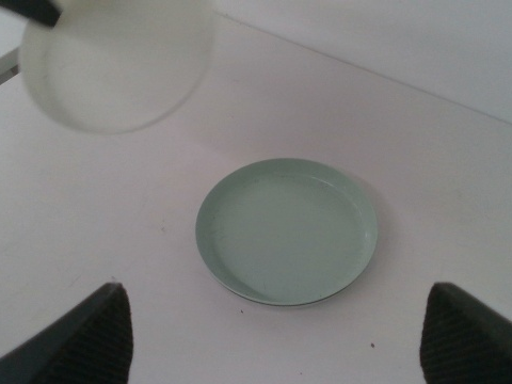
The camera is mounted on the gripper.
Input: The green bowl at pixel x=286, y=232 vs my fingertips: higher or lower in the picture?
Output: higher
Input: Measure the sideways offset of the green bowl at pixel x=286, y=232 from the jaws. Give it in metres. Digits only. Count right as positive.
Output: +0.029
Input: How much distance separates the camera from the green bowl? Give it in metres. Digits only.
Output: 0.515
